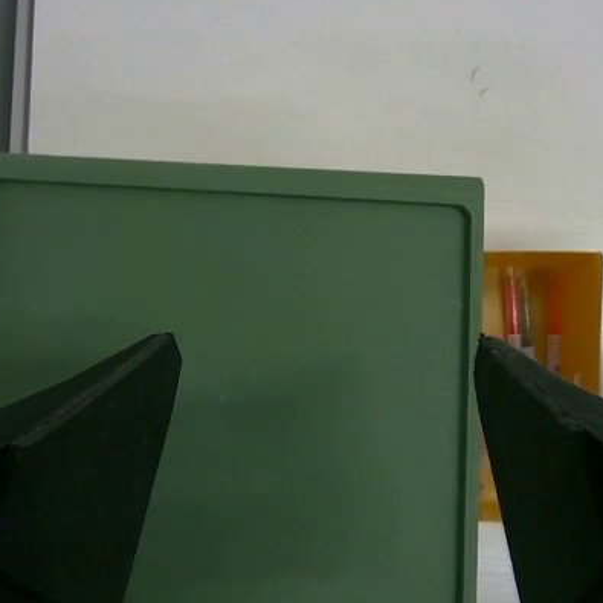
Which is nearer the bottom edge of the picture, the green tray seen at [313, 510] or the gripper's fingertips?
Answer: the green tray seen at [313, 510]
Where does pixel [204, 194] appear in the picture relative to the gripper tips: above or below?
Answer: above
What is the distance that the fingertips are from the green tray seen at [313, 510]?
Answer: ~10.7 cm
